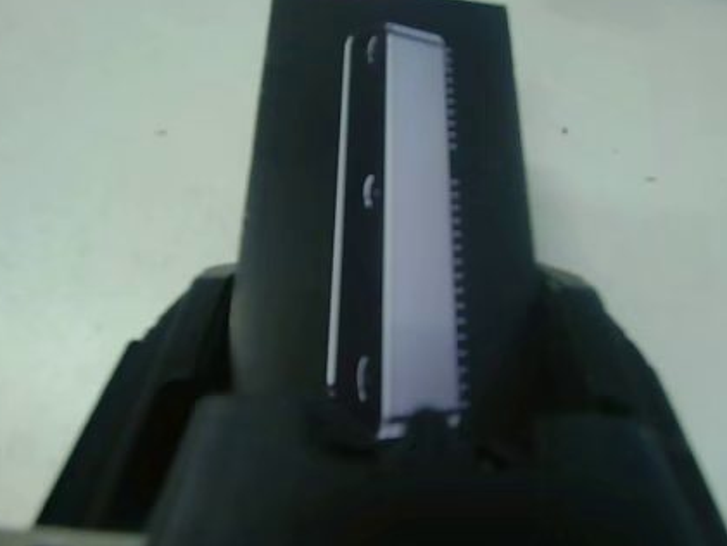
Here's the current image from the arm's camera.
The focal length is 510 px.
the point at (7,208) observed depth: 14.5 cm
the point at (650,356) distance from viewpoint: 14.0 cm
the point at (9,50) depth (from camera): 16.8 cm
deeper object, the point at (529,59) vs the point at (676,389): the point at (529,59)
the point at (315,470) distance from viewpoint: 5.2 cm
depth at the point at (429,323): 8.8 cm
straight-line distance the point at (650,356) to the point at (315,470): 12.4 cm
